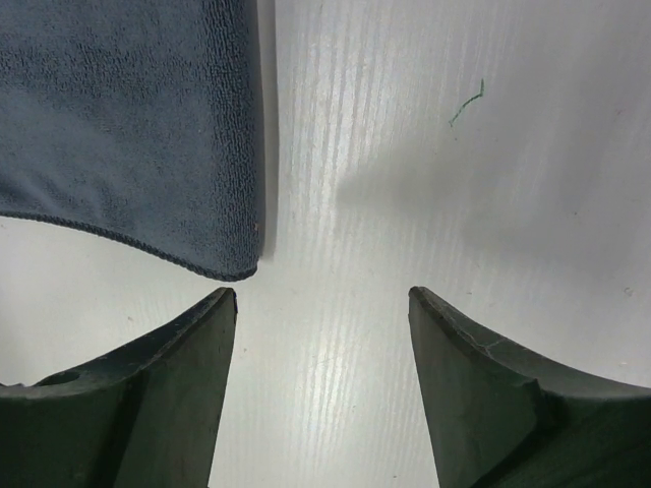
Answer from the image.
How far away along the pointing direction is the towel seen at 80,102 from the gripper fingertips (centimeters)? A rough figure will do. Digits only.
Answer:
9
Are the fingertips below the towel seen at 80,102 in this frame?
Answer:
Yep.
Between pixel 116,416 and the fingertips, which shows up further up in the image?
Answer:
The fingertips.
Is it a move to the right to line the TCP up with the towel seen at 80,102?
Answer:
Nope.
